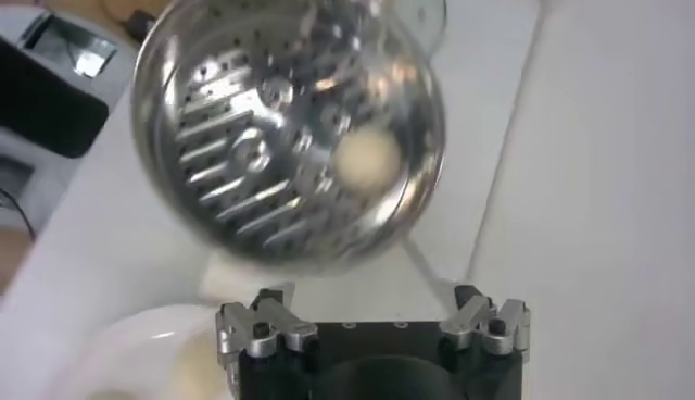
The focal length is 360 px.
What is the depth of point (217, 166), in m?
0.382
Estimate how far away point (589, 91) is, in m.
0.737
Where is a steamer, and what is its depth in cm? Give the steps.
Pixel: (270, 130)
Edge pixels: (135, 134), (444, 134)
Apparent span = 444 - 135 = 309 px
Actual span: about 30.8 cm
Depth = focal length * actual span / apparent span = 360 * 30.8 / 309 = 35.9 cm
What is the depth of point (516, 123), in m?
0.673
